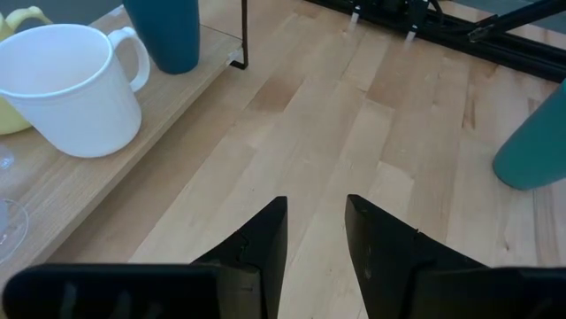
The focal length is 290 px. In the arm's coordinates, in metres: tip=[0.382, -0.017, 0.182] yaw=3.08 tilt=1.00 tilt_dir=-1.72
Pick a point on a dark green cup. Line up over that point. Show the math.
Dark green cup: at (535, 141)
Spot straight below the gripper: (269, 309)
Error right in the picture ≈ 0.277 m
Error up in the picture ≈ 0.154 m
Picture right, in the arm's axes = (cos(yaw), sin(yaw)) = (cos(3.08), sin(3.08)) = (-0.998, 0.062)
Picture up, in the arm's axes = (-sin(yaw), cos(yaw)) = (-0.062, -0.998)
Move = error right · picture right + error up · picture up = 0.277 · (-0.998, 0.062) + 0.154 · (-0.062, -0.998) = (-0.286, -0.137) m
Goal = tip + move = (0.382, -0.017) + (-0.286, -0.137) = (0.096, -0.154) m
Distance to move = √((-0.286)² + (-0.137)²) = 0.317 m
Already lined up (within 0.02 m)? 0.317 ≥ 0.02, so no
